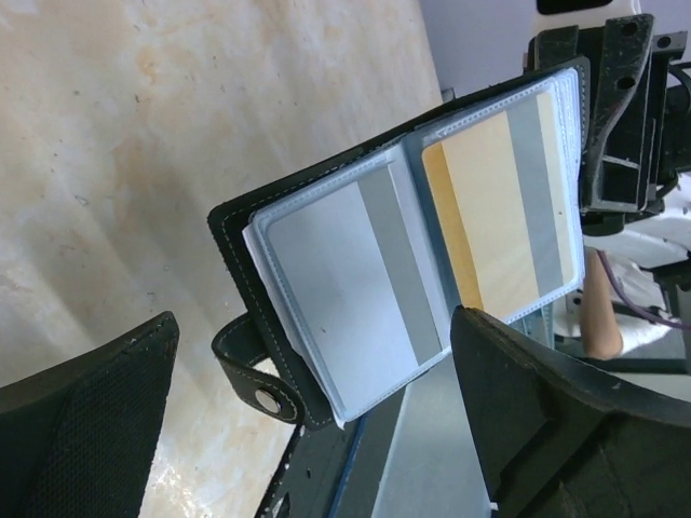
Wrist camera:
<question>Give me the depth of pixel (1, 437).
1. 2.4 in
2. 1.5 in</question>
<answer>1</answer>
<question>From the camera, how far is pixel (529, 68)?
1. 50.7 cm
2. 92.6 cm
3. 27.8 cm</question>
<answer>3</answer>
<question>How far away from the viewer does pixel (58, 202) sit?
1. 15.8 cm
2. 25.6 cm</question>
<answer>1</answer>
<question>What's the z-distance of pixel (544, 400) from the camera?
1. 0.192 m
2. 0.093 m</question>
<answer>2</answer>
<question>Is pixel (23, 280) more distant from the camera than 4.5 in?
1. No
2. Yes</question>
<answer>2</answer>
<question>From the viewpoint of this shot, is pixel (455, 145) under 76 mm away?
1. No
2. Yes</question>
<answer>1</answer>
